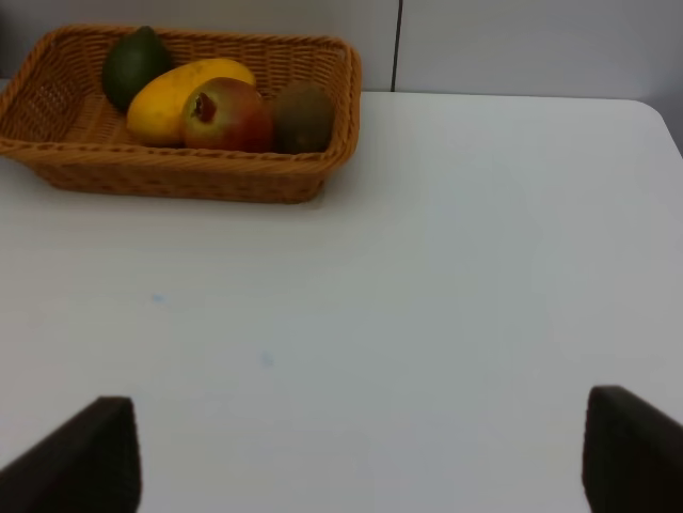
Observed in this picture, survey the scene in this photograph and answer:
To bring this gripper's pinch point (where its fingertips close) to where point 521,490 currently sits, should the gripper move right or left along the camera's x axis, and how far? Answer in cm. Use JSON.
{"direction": "right", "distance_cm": 10.4}

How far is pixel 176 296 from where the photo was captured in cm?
48.5

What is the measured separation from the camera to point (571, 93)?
0.676 m

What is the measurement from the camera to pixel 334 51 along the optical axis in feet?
2.062

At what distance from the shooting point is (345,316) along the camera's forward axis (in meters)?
0.476

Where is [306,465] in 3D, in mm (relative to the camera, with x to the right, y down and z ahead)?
(-21, 125, 396)

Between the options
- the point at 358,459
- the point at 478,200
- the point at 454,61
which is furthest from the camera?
the point at 454,61

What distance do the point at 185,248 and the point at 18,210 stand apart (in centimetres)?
14.9

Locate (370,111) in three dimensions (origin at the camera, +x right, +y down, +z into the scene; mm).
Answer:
(31, -152, 657)

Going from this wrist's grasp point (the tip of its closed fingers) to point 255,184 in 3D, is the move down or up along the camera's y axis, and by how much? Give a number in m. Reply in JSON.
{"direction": "up", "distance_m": 0.093}

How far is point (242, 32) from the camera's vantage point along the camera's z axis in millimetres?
644

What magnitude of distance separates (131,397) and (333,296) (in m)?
0.159

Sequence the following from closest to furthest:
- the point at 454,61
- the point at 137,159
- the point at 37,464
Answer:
the point at 37,464, the point at 137,159, the point at 454,61

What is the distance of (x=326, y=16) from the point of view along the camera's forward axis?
62.6 centimetres

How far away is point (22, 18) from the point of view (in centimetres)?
64.2

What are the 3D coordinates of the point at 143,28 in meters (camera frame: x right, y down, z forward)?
(-0.184, -0.216, 0.605)

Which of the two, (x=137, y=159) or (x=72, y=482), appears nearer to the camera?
(x=72, y=482)

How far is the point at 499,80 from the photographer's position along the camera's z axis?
66.7 cm

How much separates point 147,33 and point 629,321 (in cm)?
48.4

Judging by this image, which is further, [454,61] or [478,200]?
[454,61]

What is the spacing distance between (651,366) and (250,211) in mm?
331

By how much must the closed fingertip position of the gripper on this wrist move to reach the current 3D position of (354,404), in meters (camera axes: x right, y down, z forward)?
(0.005, 0.064, 0.306)

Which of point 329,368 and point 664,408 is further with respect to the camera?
point 329,368

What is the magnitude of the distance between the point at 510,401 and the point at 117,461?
351 millimetres

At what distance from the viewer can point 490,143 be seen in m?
0.625

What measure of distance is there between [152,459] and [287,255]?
7.41 inches

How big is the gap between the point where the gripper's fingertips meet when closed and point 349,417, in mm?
308
